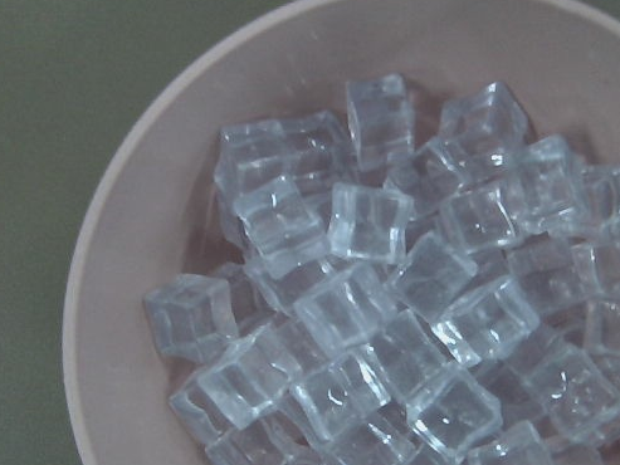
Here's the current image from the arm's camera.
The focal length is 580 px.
Query: I'd like to know the width of the ice at 189,311. Report lengths in cm.
Result: Approx. 2.6 centimeters
Query: Please tell me the depth of the ice at 189,311 as seen from the camera. Report lengths in cm.
Result: Approx. 19.0 centimeters
